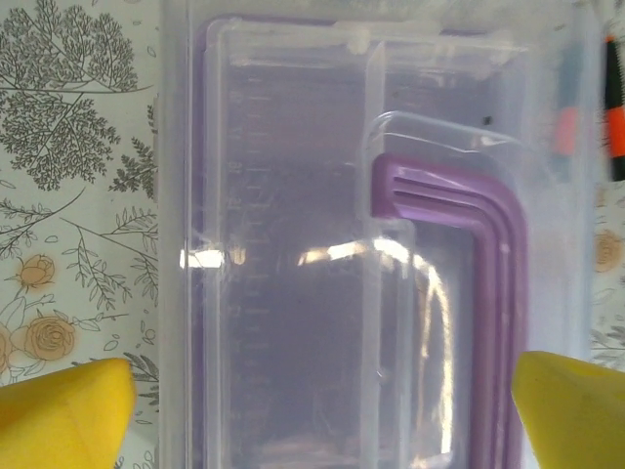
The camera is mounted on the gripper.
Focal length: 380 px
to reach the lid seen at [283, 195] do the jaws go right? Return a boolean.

false

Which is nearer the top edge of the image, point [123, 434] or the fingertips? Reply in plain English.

The fingertips are nearer the top of the image than point [123, 434].

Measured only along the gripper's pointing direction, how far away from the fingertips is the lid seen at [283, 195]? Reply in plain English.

The approach depth from the fingertips to the lid seen at [283, 195] is about 5.9 inches.

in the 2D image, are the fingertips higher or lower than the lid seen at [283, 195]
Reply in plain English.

In the 2D image, the fingertips appear lower than the lid seen at [283, 195].

